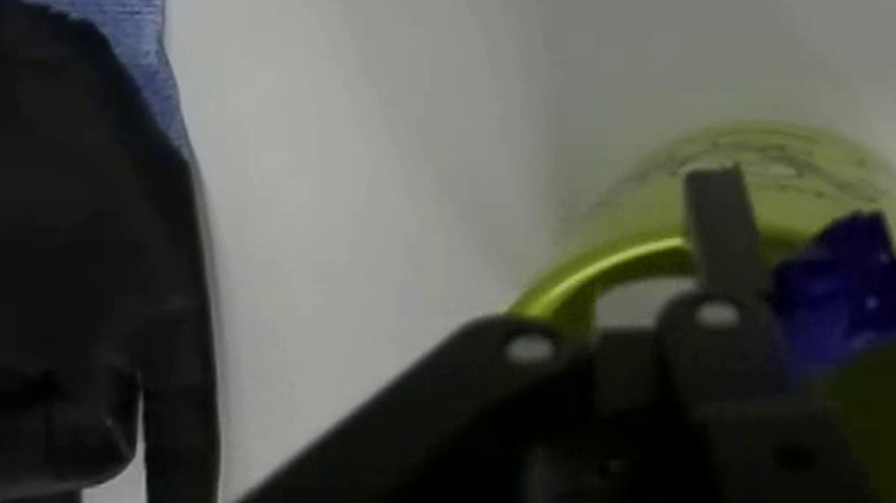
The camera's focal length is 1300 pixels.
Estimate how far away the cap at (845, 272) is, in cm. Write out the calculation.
Physical size ≈ 1.7 cm
Edge pixels: (826, 230), (877, 343)
Apparent size = √((877 − 826)² + (343 − 230)²) = 124 px
Distance from the camera = focal length × physical size ÷ apparent size = 1300 × 1.7 ÷ 124 = 17.8 cm
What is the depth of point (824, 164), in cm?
24.4
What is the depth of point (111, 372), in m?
0.301
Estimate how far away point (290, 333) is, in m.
0.310
